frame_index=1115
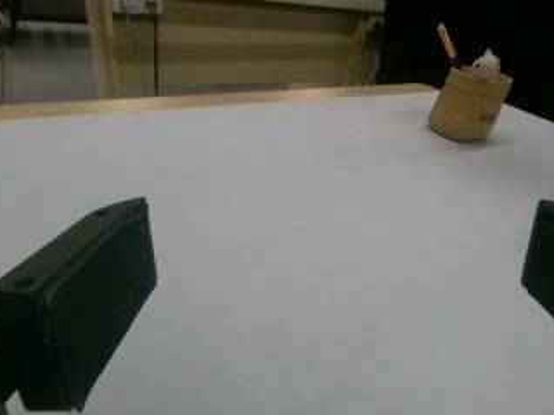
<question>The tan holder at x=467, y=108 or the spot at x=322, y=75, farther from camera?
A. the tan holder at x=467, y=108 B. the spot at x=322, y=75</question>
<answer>B</answer>
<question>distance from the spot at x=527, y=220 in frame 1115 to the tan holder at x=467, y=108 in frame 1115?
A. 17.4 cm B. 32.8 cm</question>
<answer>A</answer>
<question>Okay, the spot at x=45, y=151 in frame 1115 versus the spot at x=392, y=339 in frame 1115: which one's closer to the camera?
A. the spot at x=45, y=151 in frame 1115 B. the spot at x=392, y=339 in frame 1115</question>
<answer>B</answer>
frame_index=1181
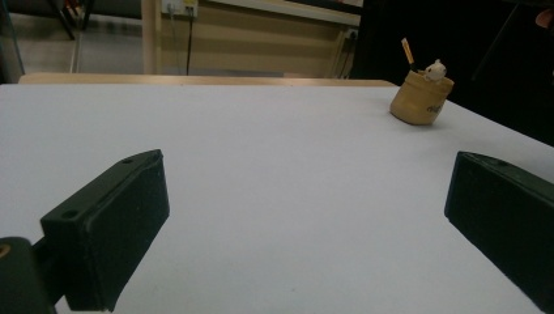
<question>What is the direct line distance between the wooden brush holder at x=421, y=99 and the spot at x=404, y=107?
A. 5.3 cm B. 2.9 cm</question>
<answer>B</answer>
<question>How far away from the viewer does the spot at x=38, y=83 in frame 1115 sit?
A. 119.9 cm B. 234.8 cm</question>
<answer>B</answer>
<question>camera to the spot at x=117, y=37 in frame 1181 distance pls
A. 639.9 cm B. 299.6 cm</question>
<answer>B</answer>
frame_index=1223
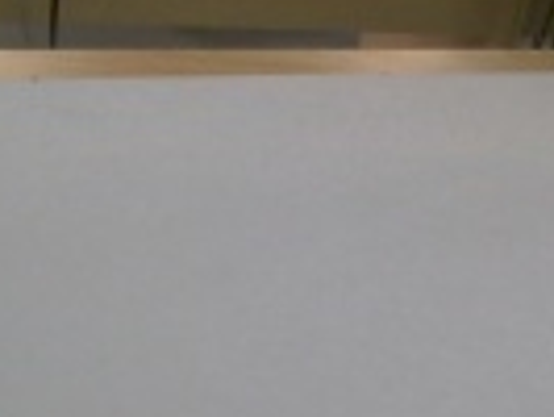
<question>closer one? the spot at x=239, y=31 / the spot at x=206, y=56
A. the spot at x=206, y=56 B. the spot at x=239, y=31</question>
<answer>A</answer>
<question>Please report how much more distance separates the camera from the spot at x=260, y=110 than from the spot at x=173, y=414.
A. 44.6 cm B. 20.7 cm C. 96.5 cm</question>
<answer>B</answer>
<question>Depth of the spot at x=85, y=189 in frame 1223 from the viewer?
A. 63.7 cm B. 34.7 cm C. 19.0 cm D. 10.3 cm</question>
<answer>B</answer>
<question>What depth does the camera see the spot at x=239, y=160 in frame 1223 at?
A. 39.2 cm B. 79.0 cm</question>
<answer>A</answer>
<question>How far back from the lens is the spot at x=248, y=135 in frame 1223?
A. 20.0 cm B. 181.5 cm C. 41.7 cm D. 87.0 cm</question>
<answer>C</answer>
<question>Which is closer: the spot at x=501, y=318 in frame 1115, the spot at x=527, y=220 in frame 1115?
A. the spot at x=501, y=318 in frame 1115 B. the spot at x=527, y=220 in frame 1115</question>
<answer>A</answer>
